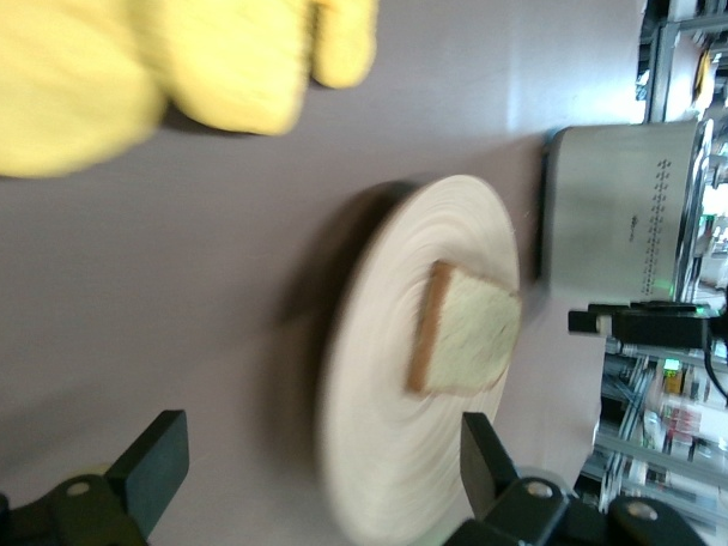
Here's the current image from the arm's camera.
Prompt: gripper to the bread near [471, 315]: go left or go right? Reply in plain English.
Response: Relative to the end effector, the bread near [471, 315] falls on the right.

